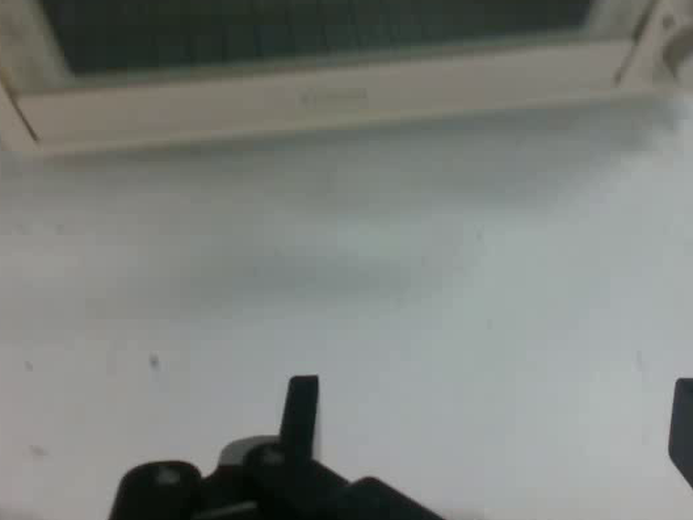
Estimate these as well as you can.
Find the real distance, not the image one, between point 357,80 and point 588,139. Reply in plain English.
Approximately 18.8 cm.

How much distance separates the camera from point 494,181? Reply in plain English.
It's roughly 54.5 cm from the lens.

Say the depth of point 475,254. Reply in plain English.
Around 51.7 cm.

